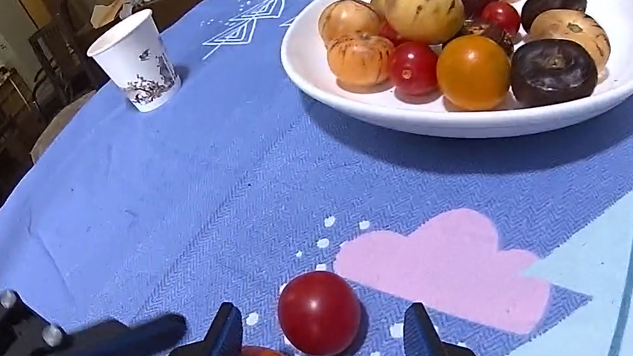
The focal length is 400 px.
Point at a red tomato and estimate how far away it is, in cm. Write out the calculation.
Position in the image: (320, 309)
Opposite edges: (300, 275), (339, 353)
Span in the image = √((339 − 300)² + (353 − 275)²) = 87 px
Physical span ≈ 3.2 cm
Depth = focal length × physical span ÷ span in the image = 400 × 3.2 ÷ 87 = 14.7 cm
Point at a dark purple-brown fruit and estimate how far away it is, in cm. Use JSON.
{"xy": [552, 71], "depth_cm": 14.7}
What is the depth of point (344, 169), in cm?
20.8
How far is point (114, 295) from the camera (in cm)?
20.8
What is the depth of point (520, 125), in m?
0.145
